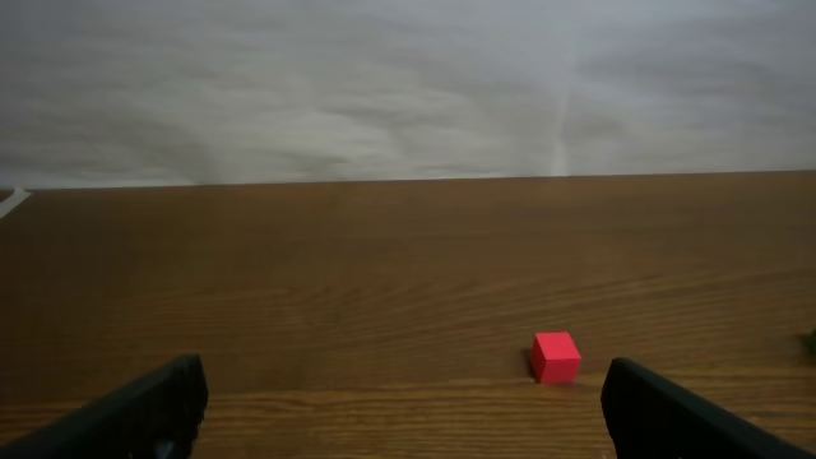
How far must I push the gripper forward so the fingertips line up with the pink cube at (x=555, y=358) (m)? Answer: around 0.160 m
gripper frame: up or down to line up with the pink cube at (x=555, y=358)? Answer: down
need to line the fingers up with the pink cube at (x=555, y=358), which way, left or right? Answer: right
